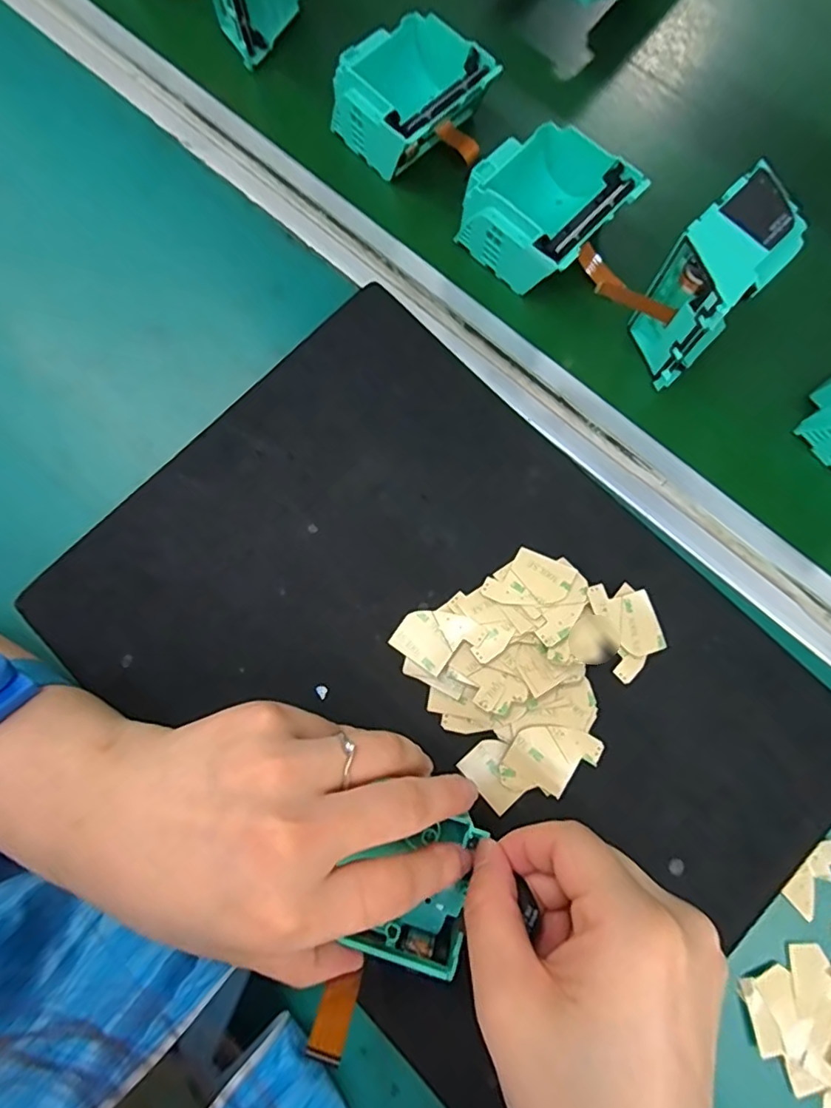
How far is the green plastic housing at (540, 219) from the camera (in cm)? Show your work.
Opposite edges: (477, 261), (595, 142)
Actual size ≈ 9.4 cm
Size in the image = sqrt((595 - 477)^2 + (261 - 142)^2) = 168 px
Focal length ≈ 560 px
Distance = focal length * actual size / size in the image = 560 * 9.4 / 168 = 31.3 cm
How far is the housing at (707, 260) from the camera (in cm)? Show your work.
Opposite edges: (788, 194), (638, 350)
Actual size ≈ 10.9 cm
Size in the image = sqrt((788 - 638)^2 + (350 - 194)^2) = 216 px
Distance = focal length * actual size / size in the image = 560 * 10.9 / 216 = 28.3 cm
